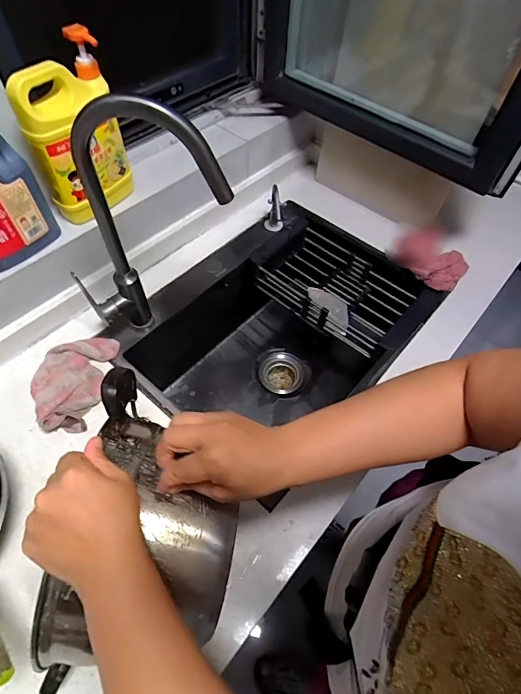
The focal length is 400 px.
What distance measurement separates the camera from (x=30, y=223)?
61.0 centimetres

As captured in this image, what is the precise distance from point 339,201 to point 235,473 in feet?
2.70

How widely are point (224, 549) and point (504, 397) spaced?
11.86 inches

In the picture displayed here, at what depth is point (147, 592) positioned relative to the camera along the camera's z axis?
28.0 cm

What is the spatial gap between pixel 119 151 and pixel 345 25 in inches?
20.68

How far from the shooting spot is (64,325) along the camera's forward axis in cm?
73.4

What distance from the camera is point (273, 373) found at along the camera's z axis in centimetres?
96.9

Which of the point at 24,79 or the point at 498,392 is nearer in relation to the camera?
the point at 498,392

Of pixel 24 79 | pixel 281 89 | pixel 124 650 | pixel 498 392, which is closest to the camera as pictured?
pixel 124 650

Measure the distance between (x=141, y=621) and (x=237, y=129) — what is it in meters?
0.87

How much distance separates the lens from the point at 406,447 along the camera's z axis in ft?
1.22

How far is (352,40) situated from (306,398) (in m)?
0.78

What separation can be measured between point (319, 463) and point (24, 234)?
0.56 metres

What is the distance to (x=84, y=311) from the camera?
74.4cm

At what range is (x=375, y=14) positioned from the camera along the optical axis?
0.75 m

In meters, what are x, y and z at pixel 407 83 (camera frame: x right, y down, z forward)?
(0.381, -0.682, 1.025)

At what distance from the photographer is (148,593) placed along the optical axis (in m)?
0.28

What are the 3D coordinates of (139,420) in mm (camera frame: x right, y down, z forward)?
(-139, 85, 455)

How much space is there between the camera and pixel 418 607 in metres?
0.25

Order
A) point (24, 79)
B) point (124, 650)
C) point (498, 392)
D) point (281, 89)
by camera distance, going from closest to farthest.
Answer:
point (124, 650), point (498, 392), point (24, 79), point (281, 89)

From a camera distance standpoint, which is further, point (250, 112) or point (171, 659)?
point (250, 112)

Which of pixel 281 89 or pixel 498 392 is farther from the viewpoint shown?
pixel 281 89

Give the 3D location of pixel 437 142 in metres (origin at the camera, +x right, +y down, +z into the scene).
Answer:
(0.315, -0.366, 0.706)
